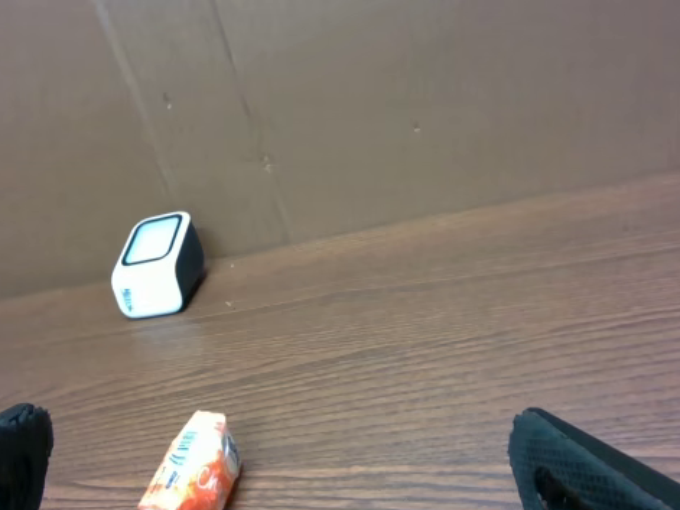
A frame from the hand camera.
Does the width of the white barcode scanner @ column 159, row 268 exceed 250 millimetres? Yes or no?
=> No
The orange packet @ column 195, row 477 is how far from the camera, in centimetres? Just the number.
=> 27.9
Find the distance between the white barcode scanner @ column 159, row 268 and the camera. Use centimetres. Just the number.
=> 55.8
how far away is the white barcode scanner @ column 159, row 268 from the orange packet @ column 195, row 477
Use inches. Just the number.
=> 12.6
